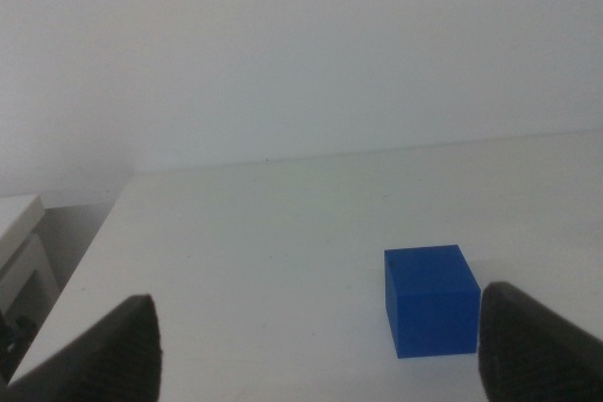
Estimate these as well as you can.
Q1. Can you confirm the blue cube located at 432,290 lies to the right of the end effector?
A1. yes

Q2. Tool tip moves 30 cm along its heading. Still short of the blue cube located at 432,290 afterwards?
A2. no

